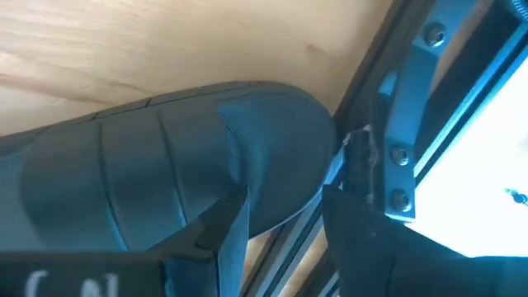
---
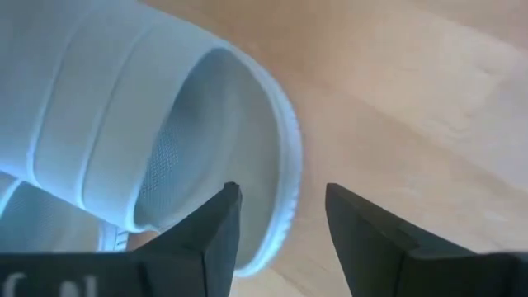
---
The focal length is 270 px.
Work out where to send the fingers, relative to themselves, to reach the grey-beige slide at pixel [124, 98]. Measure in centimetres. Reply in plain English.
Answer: I'd say 6 centimeters left, 4 centimeters up and 0 centimeters forward.
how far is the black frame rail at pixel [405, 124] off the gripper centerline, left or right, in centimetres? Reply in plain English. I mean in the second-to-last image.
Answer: I'd say 6 centimeters right.
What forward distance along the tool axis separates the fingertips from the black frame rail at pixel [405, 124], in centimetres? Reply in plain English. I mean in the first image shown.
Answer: Approx. 3 centimeters.
